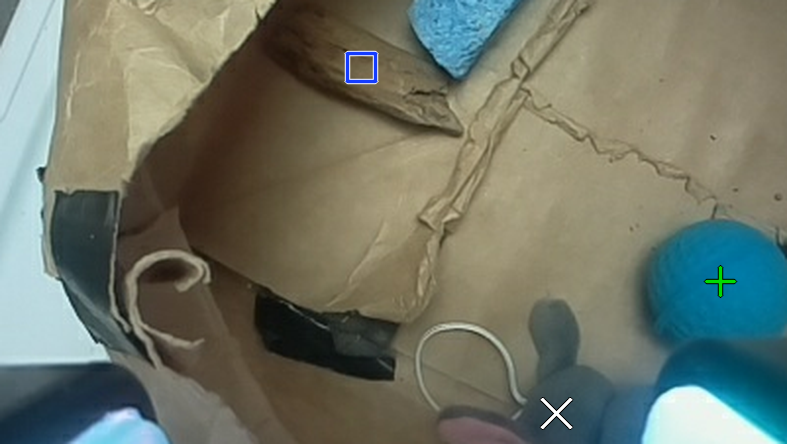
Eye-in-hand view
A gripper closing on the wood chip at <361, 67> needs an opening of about 0.8 in.
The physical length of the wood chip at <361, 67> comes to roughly 2.7 in.
